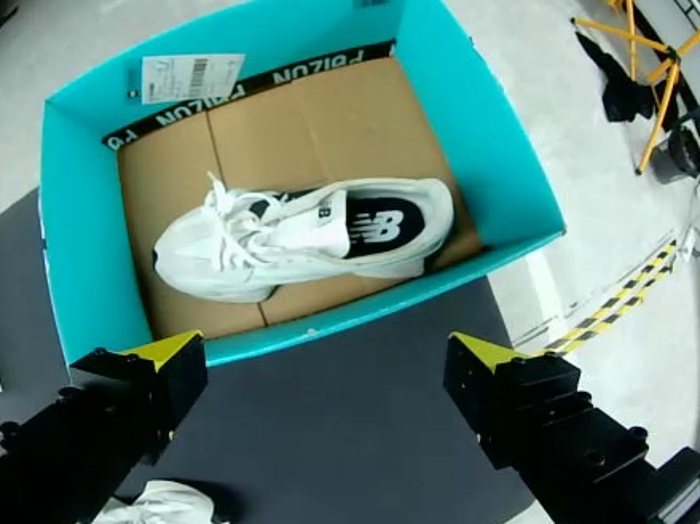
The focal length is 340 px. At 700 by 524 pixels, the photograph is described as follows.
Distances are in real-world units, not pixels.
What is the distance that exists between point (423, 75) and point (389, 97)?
0.054m

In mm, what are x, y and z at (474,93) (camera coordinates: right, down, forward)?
(113, -145, 257)

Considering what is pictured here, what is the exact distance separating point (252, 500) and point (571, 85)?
191.0 cm

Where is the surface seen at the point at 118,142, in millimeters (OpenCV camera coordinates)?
(-298, -146, 341)

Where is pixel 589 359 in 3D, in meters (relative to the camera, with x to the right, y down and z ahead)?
(1.024, 0.450, 1.142)

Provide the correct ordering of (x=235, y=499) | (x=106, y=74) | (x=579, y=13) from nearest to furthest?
1. (x=106, y=74)
2. (x=235, y=499)
3. (x=579, y=13)

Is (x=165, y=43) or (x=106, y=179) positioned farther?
(x=106, y=179)

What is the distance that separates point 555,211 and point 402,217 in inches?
5.72

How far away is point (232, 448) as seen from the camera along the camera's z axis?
13.40 inches

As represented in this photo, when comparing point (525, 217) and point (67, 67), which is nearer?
point (525, 217)

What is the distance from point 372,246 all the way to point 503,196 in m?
0.131

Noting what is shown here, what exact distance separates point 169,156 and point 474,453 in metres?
0.523

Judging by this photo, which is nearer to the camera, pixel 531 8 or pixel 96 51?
pixel 96 51

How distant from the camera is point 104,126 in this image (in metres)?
0.297

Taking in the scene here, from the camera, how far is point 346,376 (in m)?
0.352

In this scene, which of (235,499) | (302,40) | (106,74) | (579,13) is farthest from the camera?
(579,13)

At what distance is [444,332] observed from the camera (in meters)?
0.359

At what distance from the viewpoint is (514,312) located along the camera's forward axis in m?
1.151

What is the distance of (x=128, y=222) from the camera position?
0.348 m

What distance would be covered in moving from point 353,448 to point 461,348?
0.305 m

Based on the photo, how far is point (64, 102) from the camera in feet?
0.738

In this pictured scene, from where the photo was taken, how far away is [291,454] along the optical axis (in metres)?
0.343

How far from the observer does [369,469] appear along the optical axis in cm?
34.4
